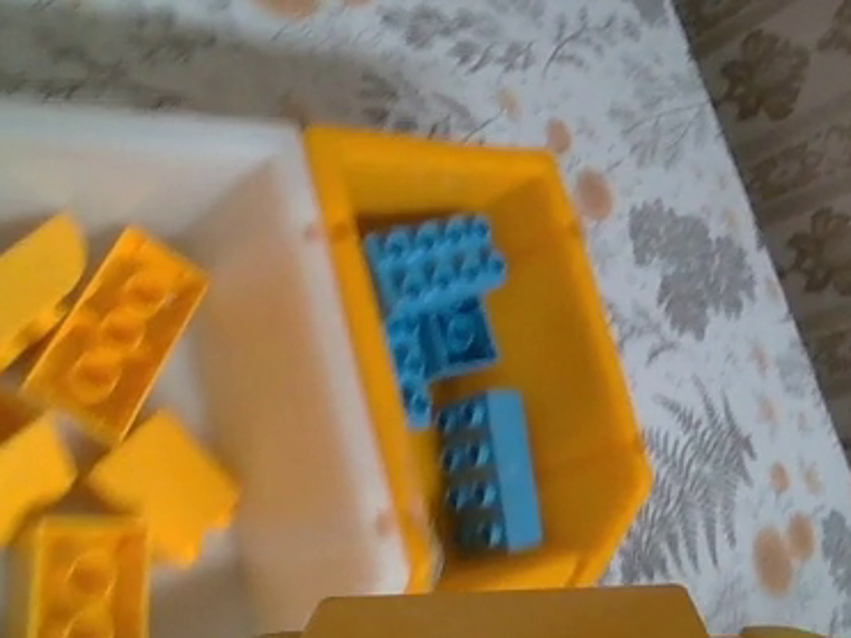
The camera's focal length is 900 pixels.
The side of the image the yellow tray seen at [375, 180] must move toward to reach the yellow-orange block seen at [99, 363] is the left.
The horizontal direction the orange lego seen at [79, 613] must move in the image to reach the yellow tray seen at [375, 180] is right.
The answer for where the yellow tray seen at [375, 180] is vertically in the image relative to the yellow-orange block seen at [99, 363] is up.
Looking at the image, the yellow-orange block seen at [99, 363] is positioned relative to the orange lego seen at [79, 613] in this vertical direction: up.
